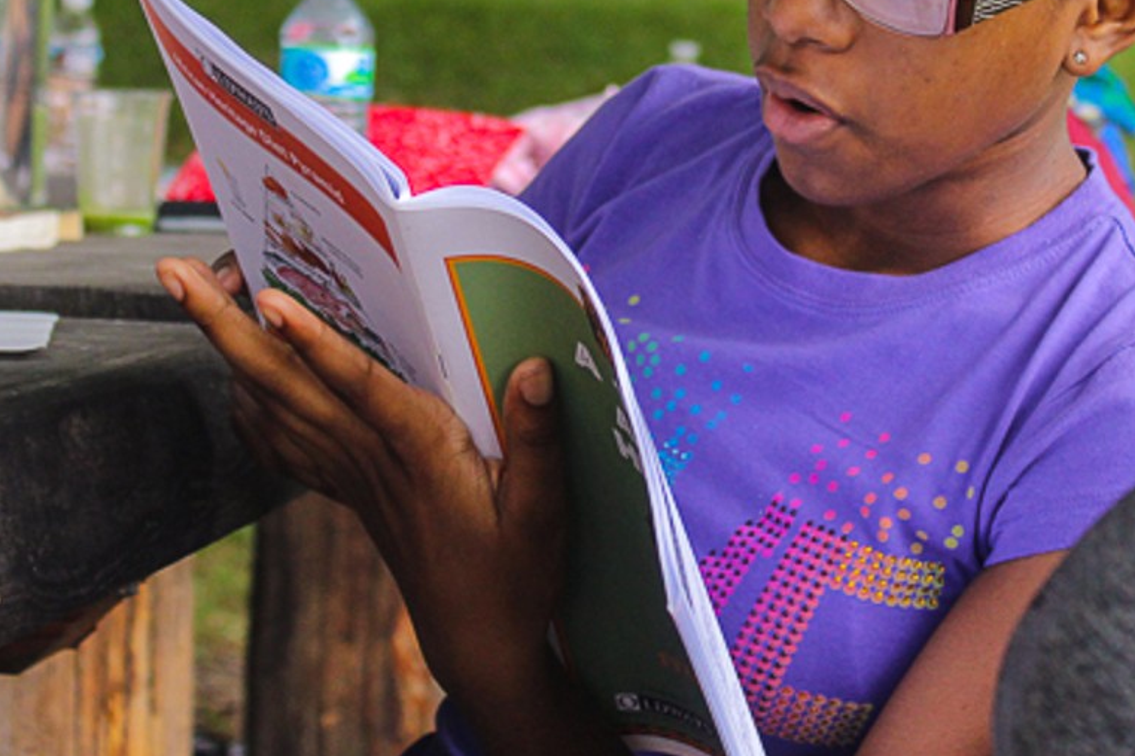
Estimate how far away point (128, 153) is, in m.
2.643
